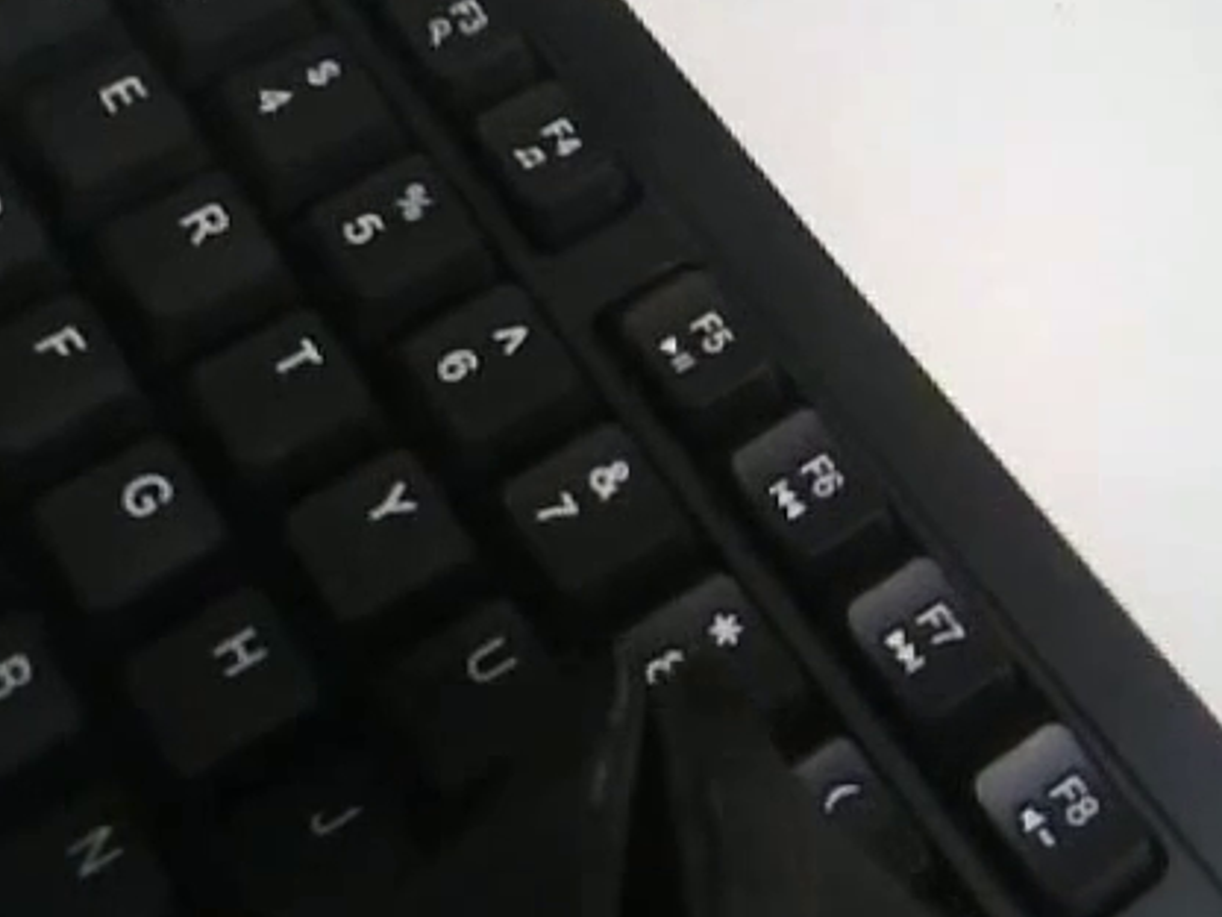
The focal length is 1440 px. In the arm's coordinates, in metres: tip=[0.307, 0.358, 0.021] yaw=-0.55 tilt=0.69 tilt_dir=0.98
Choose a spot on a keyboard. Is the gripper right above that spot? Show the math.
Keyboard: pixel (259, 342)
Where the gripper would land: (638, 852)
Offset right in the picture ≈ -0.038 m
Offset up in the picture ≈ 0.049 m
Picture right, in the arm's axes = (cos(yaw), sin(yaw)) = (cos(-0.55), sin(-0.55)) = (0.853, -0.523)
Picture up, in the arm's axes = (-sin(yaw), cos(yaw)) = (0.523, 0.853)
Move = offset right · picture right + offset up · picture up = -0.038 · (0.853, -0.523) + 0.049 · (0.523, 0.853) = (-0.007, 0.062) m
Target = tip + move = (0.307, 0.358) + (-0.007, 0.062) = (0.300, 0.420) m
Length of the move = √((-0.007)² + 0.062²) = 0.062 m
Lined up (within 0.02 m)? 0.062 ≥ 0.02, so no
